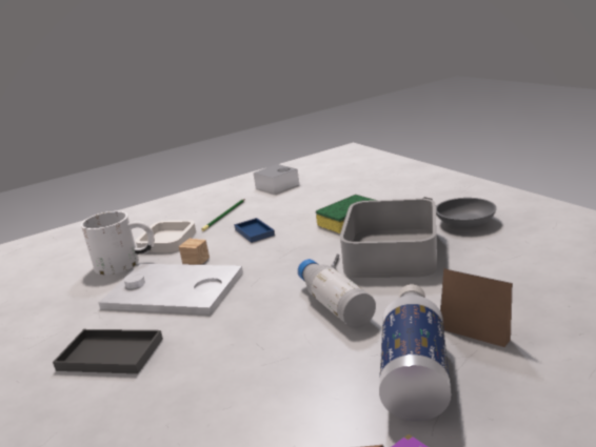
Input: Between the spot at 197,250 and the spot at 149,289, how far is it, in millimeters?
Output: 103 mm
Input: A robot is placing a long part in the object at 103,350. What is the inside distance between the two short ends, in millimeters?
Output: 102 mm
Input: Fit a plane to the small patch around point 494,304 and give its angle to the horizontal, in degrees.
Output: 77°
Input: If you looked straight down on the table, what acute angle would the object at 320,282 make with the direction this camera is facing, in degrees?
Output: 23°
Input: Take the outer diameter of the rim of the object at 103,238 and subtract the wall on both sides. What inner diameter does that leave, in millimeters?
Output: 66 mm
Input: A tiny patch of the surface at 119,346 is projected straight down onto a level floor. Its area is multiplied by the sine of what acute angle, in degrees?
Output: 90°
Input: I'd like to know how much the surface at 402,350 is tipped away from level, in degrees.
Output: 17°
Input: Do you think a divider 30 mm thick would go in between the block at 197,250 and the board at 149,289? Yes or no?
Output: no
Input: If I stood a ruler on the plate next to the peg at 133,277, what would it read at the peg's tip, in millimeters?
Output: 10 mm
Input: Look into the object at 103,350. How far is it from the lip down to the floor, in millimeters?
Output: 10 mm
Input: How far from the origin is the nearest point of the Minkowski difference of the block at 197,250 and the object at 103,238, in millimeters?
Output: 49 mm
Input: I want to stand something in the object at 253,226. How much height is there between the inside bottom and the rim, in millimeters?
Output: 8 mm
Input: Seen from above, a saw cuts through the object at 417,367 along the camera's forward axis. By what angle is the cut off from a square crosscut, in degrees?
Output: 81°
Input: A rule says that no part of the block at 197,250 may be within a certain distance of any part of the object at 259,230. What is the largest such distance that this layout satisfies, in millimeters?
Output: 73 mm
